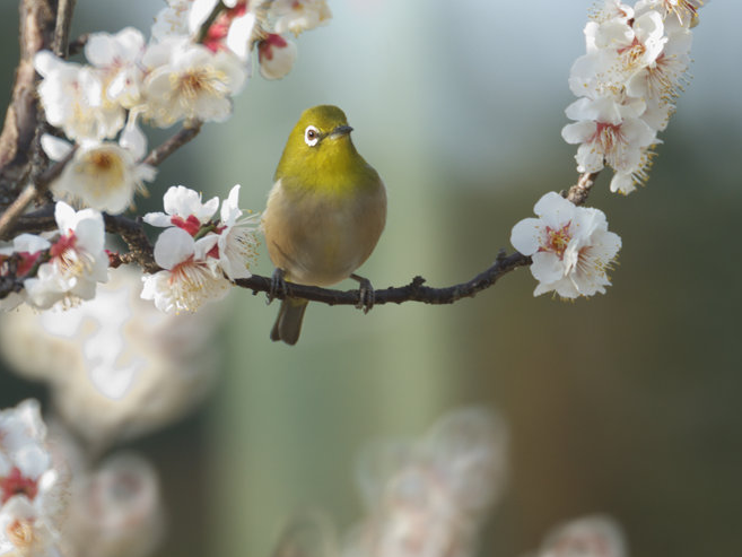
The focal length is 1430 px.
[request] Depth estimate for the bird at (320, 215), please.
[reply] 579 millimeters
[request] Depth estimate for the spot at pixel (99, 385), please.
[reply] 731 millimeters
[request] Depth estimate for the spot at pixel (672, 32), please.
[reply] 368 millimeters
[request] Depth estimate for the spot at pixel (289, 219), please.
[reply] 586 millimeters
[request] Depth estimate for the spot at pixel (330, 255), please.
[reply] 587 millimeters
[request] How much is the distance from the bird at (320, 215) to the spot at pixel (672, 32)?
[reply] 228 millimeters
